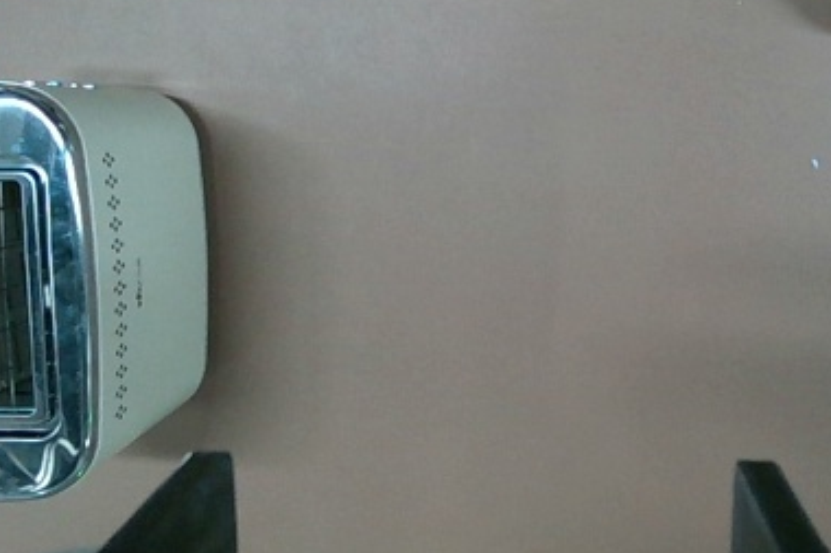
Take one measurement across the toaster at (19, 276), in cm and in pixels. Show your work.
Actual size: about 25.0 cm
Endpoints: (19, 81), (19, 497)
Size in the image = 497 - 81 = 416 px
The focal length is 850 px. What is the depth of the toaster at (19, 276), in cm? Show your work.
Distance from the camera = focal length * actual size / size in the image = 850 * 25.0 / 416 = 51.1 cm
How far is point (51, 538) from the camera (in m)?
0.688
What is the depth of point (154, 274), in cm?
56.4
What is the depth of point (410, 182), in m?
0.652
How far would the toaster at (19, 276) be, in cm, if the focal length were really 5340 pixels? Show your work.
Distance from the camera = focal length * actual size / size in the image = 5340 * 25.0 / 416 = 320.9 cm
